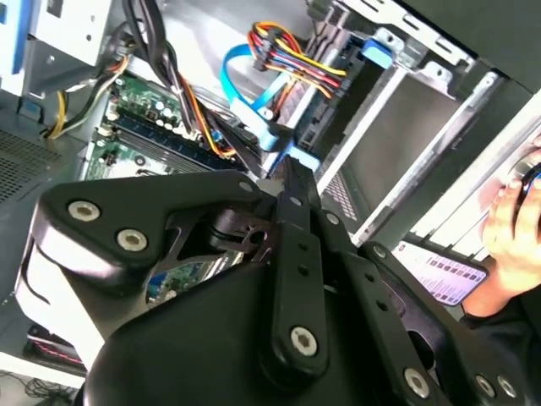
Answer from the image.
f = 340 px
What's the range from the camera to pixel column 86, row 126?
(A) 35.9 centimeters (B) 9.3 centimeters (C) 18.2 centimeters
Answer: A
What's the z-distance of pixel column 515, row 344 from the camera?
(A) 31.0 centimeters (B) 17.8 centimeters (C) 10.2 centimeters (D) 53.9 centimeters
Answer: D
Where along the depth axis is pixel column 214, row 211, counting from the camera?
(A) 10.6 centimeters (B) 6.5 centimeters (C) 3.9 centimeters
Answer: A
Please compute the straight-line distance between pixel column 400, row 217 and pixel column 515, row 344.
(A) 224.9 centimeters (B) 50.0 centimeters (C) 106.1 centimeters
Answer: B
For pixel column 400, row 217 and pixel column 60, row 253, which is farther from the camera?
(A) pixel column 60, row 253 (B) pixel column 400, row 217
Answer: B
